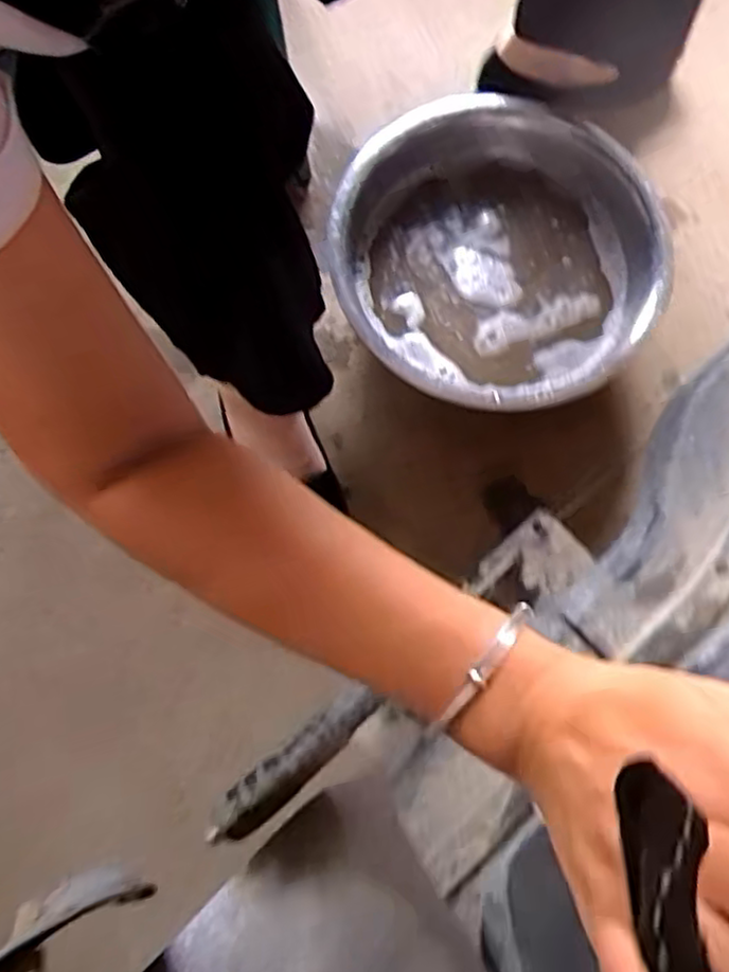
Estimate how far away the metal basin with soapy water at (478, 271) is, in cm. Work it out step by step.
Edges: (325, 252), (673, 252)
Real size: about 36.3 cm
Size in the image = 673 - 325 = 348 px
Focal length: about 740 px
Depth = focal length * real size / size in the image = 740 * 36.3 / 348 = 77.2 cm
